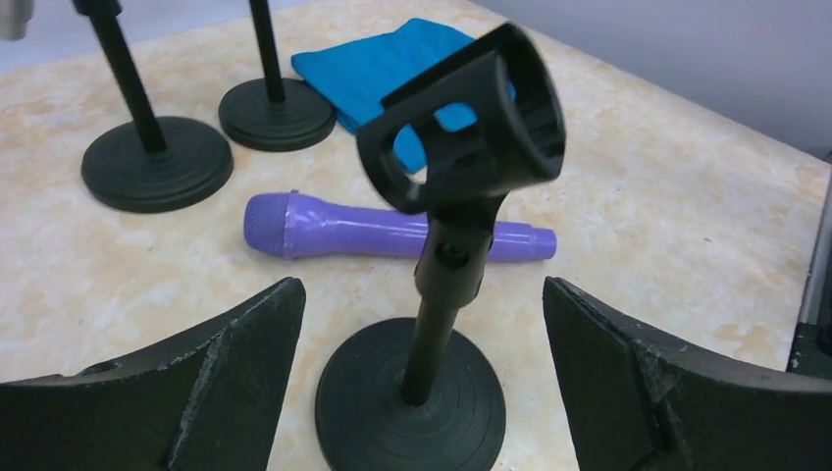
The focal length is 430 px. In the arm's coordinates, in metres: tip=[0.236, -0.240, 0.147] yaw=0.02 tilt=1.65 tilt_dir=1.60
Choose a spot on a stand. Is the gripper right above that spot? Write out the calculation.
Stand: pixel (276, 113)
Going straight down, the gripper lands at: (422, 290)
Error right in the picture ~ -0.130 m
Error up in the picture ~ 0.279 m
Picture right, in the arm's axes = (cos(yaw), sin(yaw)) = (cos(0.02), sin(0.02)) = (1.000, 0.020)
Picture up, in the arm's axes = (-sin(yaw), cos(yaw)) = (-0.020, 1.000)
Move = error right * picture right + error up * picture up = -0.130 * (1.000, 0.020) + 0.279 * (-0.020, 1.000) = (-0.136, 0.276) m
New position = tip + move = (0.236, -0.240) + (-0.136, 0.276) = (0.100, 0.036) m
Distance to move = sqrt((-0.136)**2 + 0.276**2) = 0.308 m
Lined up (within 0.02 m)? 0.308 >= 0.02, so no
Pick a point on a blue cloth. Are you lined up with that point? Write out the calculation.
Blue cloth: pixel (356, 71)
Going straight down, the gripper lands at: (422, 290)
Error right in the picture ~ -0.064 m
Error up in the picture ~ 0.367 m
Picture right, in the arm's axes = (cos(yaw), sin(yaw)) = (cos(0.02), sin(0.02)) = (1.000, 0.020)
Picture up, in the arm's axes = (-sin(yaw), cos(yaw)) = (-0.020, 1.000)
Move = error right * picture right + error up * picture up = -0.064 * (1.000, 0.020) + 0.367 * (-0.020, 1.000) = (-0.071, 0.366) m
New position = tip + move = (0.236, -0.240) + (-0.071, 0.366) = (0.165, 0.126) m
Distance to move = sqrt((-0.071)**2 + 0.366**2) = 0.373 m
Lined up (within 0.02 m)? 0.373 >= 0.02, so no
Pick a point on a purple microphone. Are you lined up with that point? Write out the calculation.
Purple microphone: pixel (298, 226)
Going straight down, the gripper lands at: (422, 290)
Error right in the picture ~ -0.075 m
Error up in the picture ~ 0.116 m
Picture right, in the arm's axes = (cos(yaw), sin(yaw)) = (cos(0.02), sin(0.02)) = (1.000, 0.020)
Picture up, in the arm's axes = (-sin(yaw), cos(yaw)) = (-0.020, 1.000)
Move = error right * picture right + error up * picture up = -0.075 * (1.000, 0.020) + 0.116 * (-0.020, 1.000) = (-0.077, 0.115) m
New position = tip + move = (0.236, -0.240) + (-0.077, 0.115) = (0.159, -0.125) m
Distance to move = sqrt((-0.077)**2 + 0.115**2) = 0.138 m
Lined up (within 0.02 m)? 0.138 >= 0.02, so no
